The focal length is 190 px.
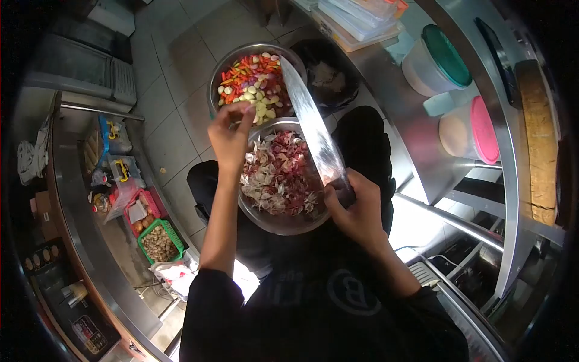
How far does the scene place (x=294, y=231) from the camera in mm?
449

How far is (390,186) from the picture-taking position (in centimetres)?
43.5

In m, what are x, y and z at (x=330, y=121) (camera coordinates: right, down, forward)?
(0.190, -0.272, 0.789)

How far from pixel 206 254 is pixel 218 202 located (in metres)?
0.113

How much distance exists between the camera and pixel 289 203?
52.1 cm

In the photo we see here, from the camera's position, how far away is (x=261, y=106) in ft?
1.516

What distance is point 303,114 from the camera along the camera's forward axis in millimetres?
247

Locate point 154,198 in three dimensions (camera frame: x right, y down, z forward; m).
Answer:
(-0.832, 0.101, 0.928)

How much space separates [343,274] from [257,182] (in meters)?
0.311

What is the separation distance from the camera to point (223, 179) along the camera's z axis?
327mm

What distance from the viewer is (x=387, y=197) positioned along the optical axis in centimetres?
44.2

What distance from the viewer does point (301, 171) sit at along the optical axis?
1.665 ft

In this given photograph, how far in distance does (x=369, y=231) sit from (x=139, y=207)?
3.976 feet

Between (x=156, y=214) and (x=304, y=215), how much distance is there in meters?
0.907

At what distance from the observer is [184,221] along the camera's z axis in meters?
1.113

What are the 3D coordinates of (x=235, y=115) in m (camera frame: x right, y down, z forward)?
(-0.110, -0.137, 0.353)

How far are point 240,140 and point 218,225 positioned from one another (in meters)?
0.166
